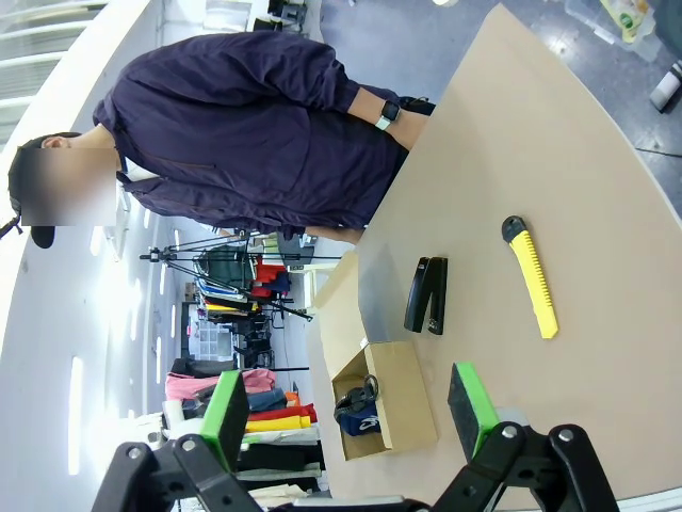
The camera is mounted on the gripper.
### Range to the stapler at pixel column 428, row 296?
0.56 m

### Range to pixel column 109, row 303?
3.96 m

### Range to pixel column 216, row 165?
0.70 m

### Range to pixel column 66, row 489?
2.16 m

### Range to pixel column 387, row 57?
2.49 m

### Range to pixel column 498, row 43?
0.43 m

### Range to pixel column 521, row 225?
0.40 m

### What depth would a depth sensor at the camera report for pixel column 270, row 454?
2.00 m

